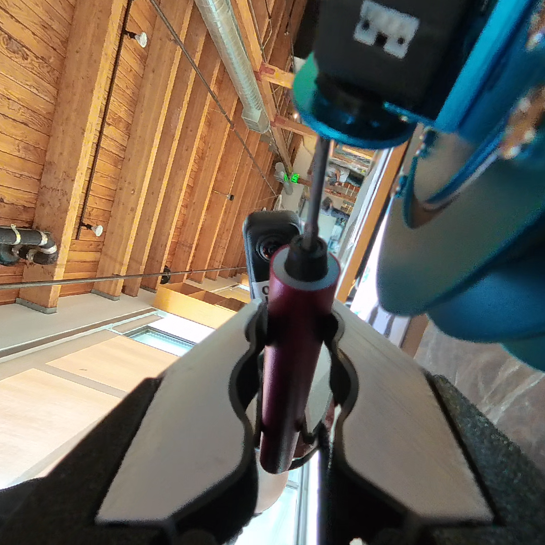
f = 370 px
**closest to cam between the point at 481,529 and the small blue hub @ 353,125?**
the point at 481,529

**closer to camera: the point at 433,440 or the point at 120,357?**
the point at 433,440

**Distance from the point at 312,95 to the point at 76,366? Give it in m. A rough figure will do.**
~3.5m

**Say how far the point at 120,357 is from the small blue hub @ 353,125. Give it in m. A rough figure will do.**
~3.8m

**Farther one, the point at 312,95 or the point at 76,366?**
the point at 76,366

